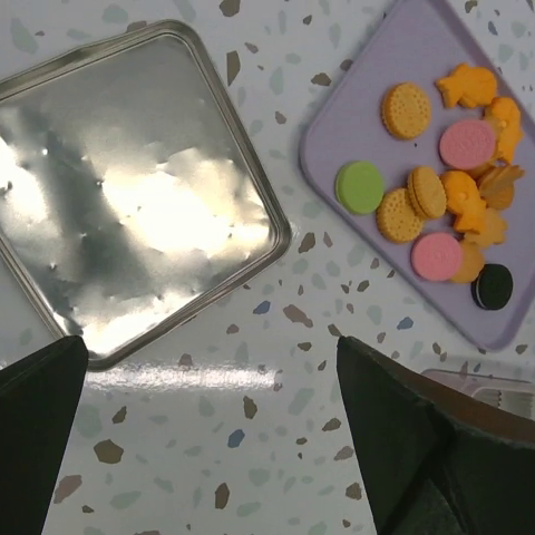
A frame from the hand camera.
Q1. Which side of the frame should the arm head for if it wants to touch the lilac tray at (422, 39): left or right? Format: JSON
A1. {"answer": "right"}

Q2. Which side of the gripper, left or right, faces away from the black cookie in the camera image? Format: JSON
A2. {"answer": "left"}

